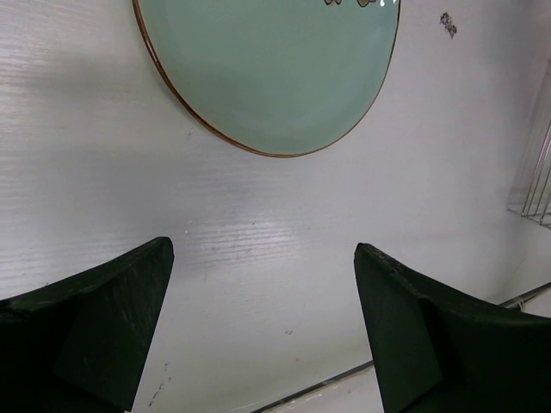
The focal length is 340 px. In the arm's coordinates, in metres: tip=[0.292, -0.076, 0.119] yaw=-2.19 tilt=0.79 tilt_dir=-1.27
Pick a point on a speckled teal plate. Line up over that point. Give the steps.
Speckled teal plate: pixel (280, 77)
Going straight down, the gripper lands at: (187, 197)
Gap right in the image: about 0.072 m
Gap up in the image: about 0.083 m
Image right, in the arm's axes = (cos(yaw), sin(yaw)) = (cos(-2.19), sin(-2.19)) = (-0.580, -0.814)
Image up, in the arm's axes = (-sin(yaw), cos(yaw)) = (0.814, -0.580)
Move = gap right * image right + gap up * image up = 0.072 * (-0.580, -0.814) + 0.083 * (0.814, -0.580) = (0.026, -0.107) m
Goal = tip + move = (0.292, -0.076) + (0.026, -0.107) = (0.318, -0.183) m
Distance to move = sqrt(0.026^2 + (-0.107)^2) = 0.110 m
Lined up to begin with (within 0.02 m)? 0.110 >= 0.02, so no
